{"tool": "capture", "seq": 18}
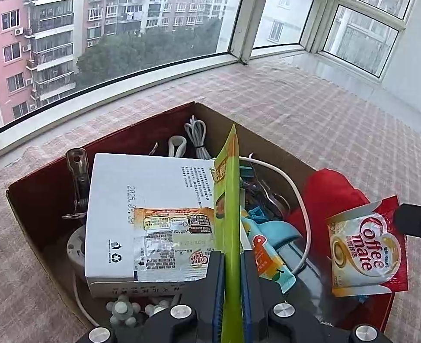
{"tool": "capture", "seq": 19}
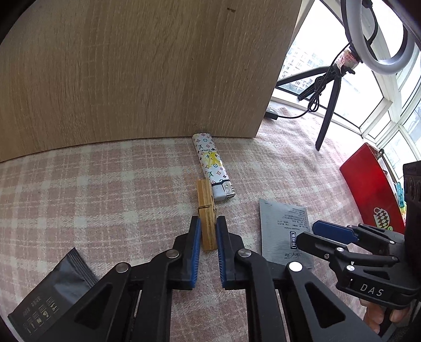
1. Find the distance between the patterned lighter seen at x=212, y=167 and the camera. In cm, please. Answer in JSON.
{"result_cm": 16.0}
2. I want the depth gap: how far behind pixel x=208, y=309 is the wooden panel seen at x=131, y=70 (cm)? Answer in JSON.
{"result_cm": 2.2}
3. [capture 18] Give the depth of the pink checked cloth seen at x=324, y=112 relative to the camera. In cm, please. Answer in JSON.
{"result_cm": 63.3}
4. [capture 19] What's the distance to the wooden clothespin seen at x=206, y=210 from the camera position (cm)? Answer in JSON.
{"result_cm": 12.7}
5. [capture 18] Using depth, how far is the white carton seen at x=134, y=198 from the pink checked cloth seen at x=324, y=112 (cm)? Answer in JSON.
{"result_cm": 58.6}
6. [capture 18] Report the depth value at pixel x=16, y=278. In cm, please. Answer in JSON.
{"result_cm": 20.4}
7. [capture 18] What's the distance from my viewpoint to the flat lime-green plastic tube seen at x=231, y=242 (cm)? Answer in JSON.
{"result_cm": 12.0}
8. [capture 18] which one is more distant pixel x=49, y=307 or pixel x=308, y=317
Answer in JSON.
{"result": "pixel x=49, y=307"}
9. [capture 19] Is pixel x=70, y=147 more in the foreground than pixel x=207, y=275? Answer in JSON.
{"result": false}
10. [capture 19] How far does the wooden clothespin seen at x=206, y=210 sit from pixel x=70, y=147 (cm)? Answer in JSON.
{"result_cm": 16.4}
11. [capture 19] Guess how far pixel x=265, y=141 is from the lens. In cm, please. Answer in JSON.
{"result_cm": 23.4}
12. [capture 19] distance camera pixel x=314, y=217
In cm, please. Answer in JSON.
{"result_cm": 17.6}
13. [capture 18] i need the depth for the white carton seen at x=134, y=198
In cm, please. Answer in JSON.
{"result_cm": 19.7}
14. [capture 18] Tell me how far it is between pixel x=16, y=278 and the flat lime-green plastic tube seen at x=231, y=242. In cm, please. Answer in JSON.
{"result_cm": 24.0}
